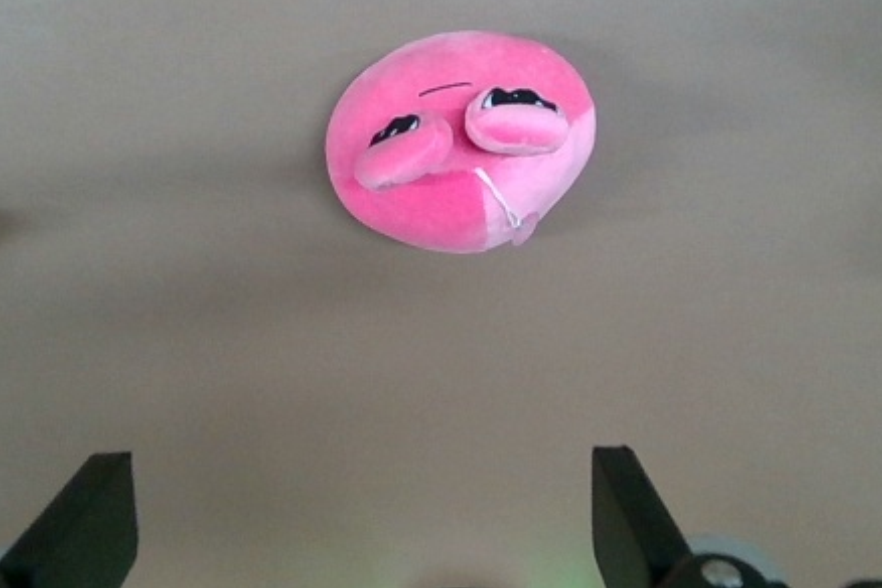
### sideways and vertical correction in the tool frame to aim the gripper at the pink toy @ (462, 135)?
Right by 1.6 in; up by 2.0 in

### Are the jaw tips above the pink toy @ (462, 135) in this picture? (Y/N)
N

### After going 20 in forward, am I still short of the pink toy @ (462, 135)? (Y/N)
N

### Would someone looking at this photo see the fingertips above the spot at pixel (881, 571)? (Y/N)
Y

